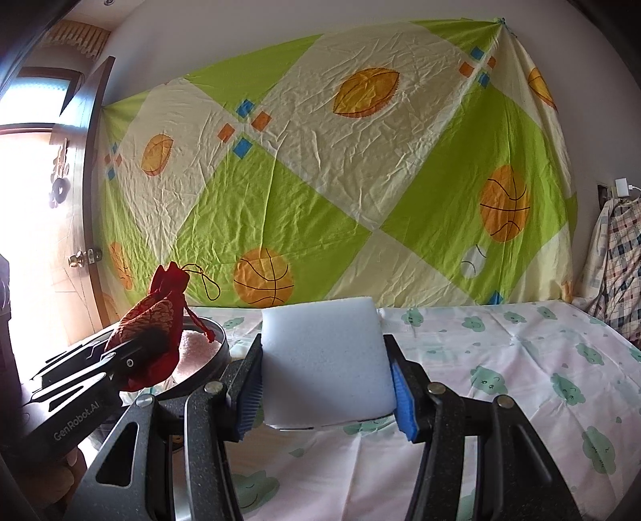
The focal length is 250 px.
how much farther is pixel (188, 206) compared to pixel (469, 383)
Give it in m. Leave out the unit.
0.282

Which is at less depth: pixel (356, 159) or pixel (359, 459)?
pixel (359, 459)

is the camera less than 0.03 m away from pixel (416, 395)
True or false?
False

distance camera pixel (257, 358)
Give it in m. Leave out the unit.
0.095

I want to know how far pixel (265, 172) is from the camera. Give it in m. Leave out the unit.
0.466

dist pixel (469, 383) to pixel (188, 206) (m)? Leave out the unit.
0.649

Estimate the real-world distance between pixel (416, 395) and pixel (359, 459). Give it in m. Leave out the unit.
0.151

